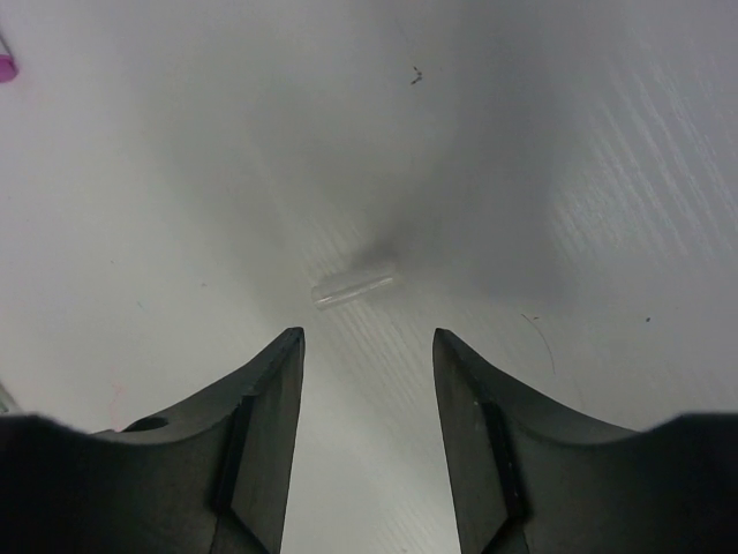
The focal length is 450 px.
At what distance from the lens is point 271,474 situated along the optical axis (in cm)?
9.8

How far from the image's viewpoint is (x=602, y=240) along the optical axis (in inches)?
5.86

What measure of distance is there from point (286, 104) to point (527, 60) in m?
0.080

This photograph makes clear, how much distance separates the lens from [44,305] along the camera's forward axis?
0.708 ft

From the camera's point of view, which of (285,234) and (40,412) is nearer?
(285,234)

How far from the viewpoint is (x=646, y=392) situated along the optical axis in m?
0.163

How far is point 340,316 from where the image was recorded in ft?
0.592

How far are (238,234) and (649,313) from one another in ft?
0.503

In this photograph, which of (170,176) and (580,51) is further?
(170,176)

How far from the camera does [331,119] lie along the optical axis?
15.6 centimetres

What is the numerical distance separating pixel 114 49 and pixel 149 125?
29 mm

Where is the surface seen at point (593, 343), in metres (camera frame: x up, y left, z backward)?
(-0.022, -0.079, -0.161)

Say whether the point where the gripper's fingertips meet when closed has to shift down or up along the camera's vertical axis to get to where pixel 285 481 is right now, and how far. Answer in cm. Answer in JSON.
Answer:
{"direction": "down", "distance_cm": 3.2}

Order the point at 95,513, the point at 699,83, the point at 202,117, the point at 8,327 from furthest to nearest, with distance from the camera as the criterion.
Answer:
the point at 8,327
the point at 202,117
the point at 699,83
the point at 95,513

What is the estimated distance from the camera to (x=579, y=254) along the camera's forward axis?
0.152 meters

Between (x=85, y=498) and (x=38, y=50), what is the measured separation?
0.199 m

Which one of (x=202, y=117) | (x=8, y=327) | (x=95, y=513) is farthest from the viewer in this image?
(x=8, y=327)

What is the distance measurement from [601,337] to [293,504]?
0.163 metres

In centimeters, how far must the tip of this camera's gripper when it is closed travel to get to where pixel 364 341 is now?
3.3

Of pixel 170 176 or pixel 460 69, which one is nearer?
pixel 460 69

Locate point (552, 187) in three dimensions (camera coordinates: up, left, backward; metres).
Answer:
(0.031, -0.058, -0.147)

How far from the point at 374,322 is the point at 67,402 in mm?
178

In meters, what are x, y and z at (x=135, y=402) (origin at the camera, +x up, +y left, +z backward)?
(-0.060, 0.119, -0.223)

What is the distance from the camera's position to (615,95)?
0.440ft

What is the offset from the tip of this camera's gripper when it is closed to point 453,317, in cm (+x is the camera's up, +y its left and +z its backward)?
(0.6, -3.2, -2.0)

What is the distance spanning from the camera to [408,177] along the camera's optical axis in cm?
15.6

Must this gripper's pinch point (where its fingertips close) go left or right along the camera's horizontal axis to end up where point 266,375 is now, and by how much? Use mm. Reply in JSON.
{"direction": "left", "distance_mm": 22}
